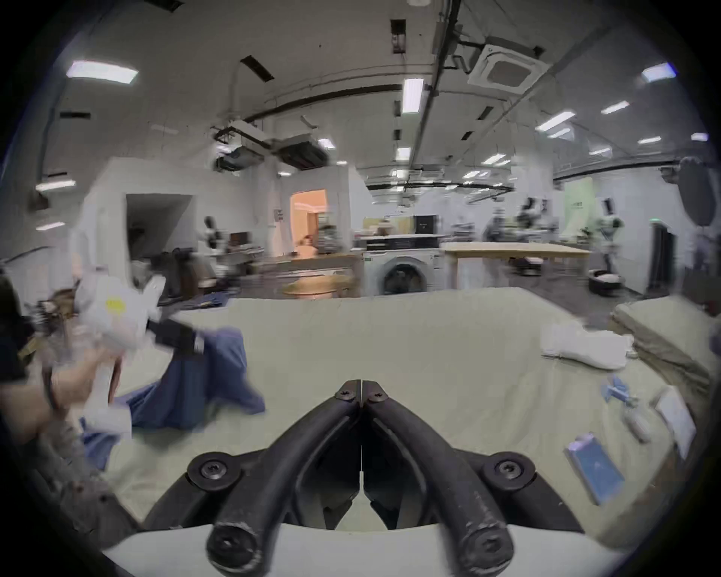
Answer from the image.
Along the camera's viewing axis, point 409,213 is 769 cm out.
Seen from the camera, point 337,373 lies further off than point 466,416 by about 18 cm.
The distance from the camera to point 200,419 comes out to 30 cm.
